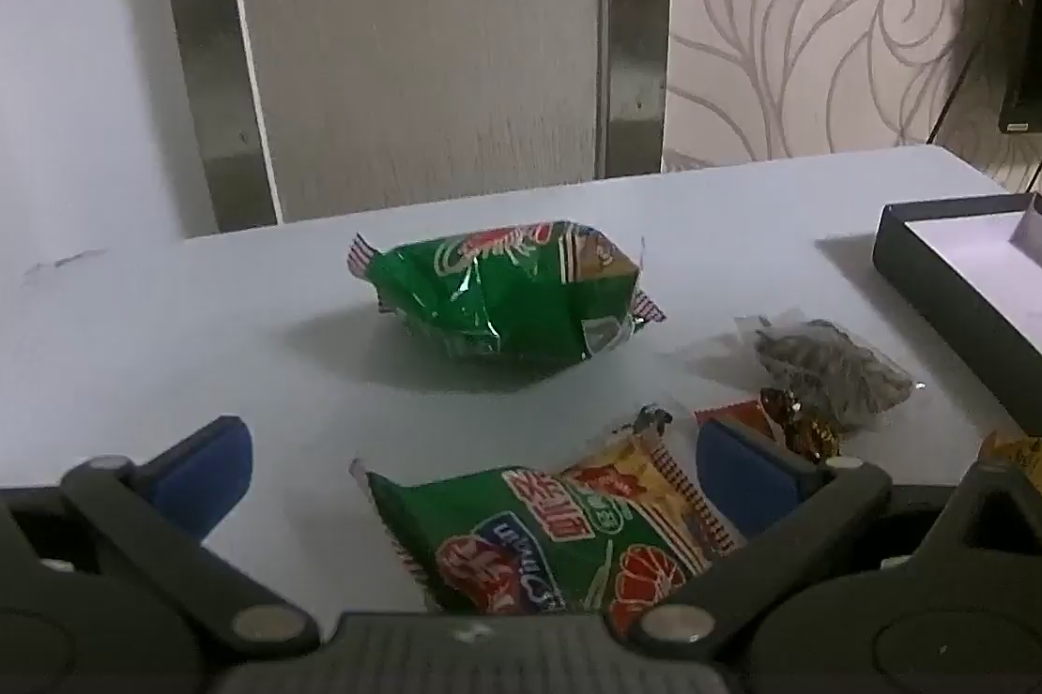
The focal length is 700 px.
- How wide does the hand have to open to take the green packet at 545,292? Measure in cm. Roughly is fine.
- Approximately 5 cm
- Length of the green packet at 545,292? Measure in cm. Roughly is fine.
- Approximately 11 cm
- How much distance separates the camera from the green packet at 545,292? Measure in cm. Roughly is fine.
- Approximately 28 cm
